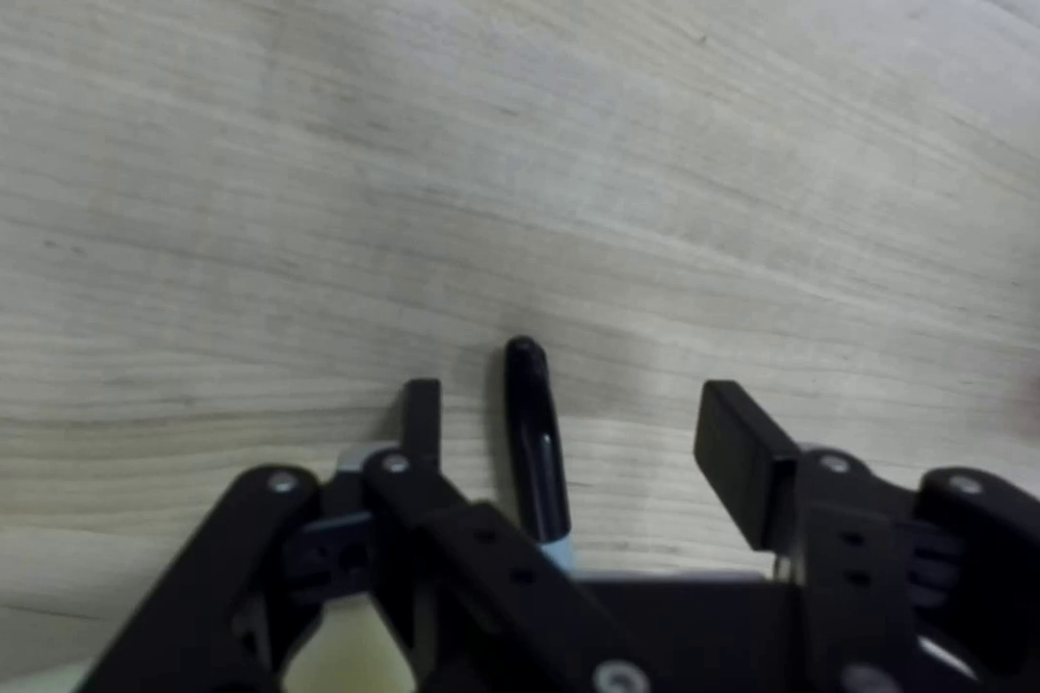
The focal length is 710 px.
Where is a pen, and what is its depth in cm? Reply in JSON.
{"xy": [535, 443], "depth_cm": 16.3}
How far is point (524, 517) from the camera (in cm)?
17.0
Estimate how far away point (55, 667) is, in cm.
15.5
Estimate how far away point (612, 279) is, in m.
0.171
